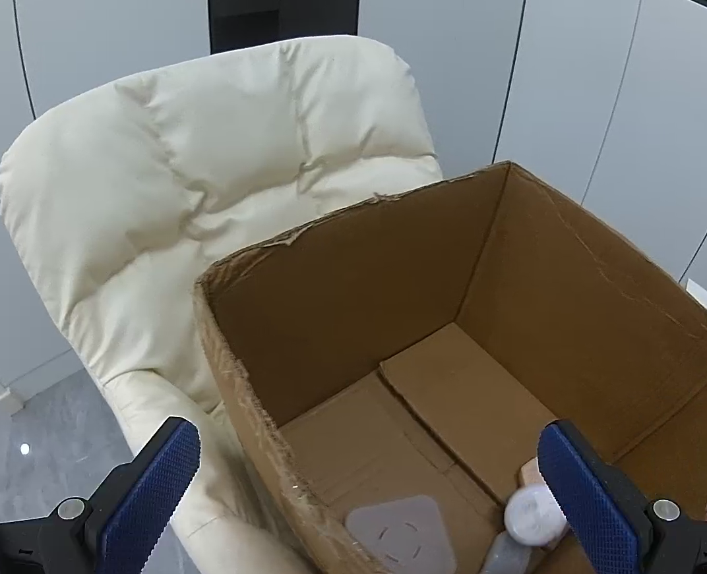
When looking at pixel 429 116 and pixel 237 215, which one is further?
pixel 429 116

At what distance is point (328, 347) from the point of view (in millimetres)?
337

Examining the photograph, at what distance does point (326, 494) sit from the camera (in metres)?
0.33

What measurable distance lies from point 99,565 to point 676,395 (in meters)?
0.40

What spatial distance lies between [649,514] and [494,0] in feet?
4.80

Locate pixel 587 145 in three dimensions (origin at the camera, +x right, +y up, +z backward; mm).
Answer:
(825, 514, -1203)

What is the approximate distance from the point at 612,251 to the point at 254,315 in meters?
0.28

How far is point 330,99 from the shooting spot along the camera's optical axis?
0.45m

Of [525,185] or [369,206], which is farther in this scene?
[525,185]

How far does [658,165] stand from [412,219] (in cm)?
123.4

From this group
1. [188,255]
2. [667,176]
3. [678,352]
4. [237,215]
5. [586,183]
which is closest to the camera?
[678,352]

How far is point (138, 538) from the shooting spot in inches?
2.62

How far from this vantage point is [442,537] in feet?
0.91

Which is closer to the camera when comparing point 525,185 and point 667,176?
point 525,185

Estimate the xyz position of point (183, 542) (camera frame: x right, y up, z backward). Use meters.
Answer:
(-0.111, -0.161, -0.204)

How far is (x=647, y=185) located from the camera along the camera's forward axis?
42.03 inches

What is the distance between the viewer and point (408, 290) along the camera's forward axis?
0.36 meters

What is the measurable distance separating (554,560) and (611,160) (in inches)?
52.61

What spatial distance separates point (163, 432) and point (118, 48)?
78.3 cm

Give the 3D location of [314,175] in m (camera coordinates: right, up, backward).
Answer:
(-0.048, 0.139, -0.491)

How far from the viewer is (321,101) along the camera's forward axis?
449mm

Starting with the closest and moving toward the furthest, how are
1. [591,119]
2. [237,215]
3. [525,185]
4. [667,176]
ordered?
[525,185] < [237,215] < [667,176] < [591,119]

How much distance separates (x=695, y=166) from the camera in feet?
2.93
